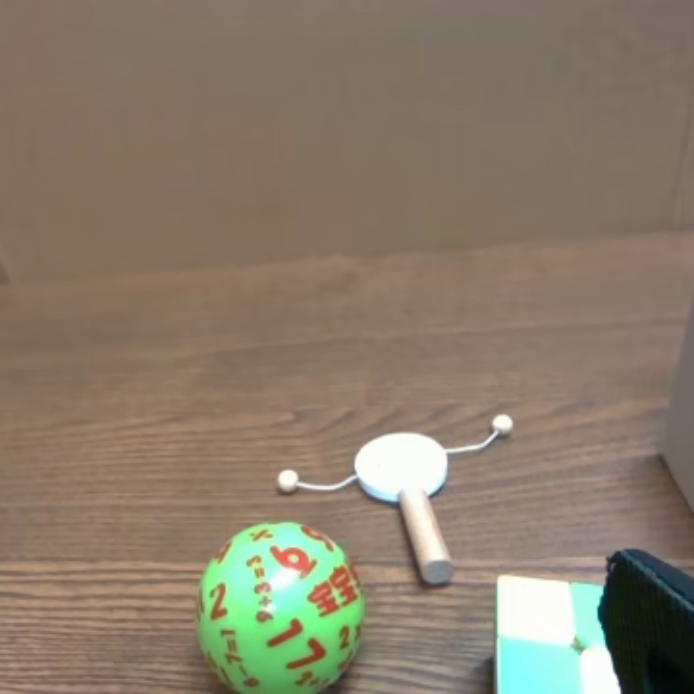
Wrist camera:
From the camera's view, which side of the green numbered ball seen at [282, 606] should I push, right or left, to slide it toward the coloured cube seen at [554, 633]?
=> Left
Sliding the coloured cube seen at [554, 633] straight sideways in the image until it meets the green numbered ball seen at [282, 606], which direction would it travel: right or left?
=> Left
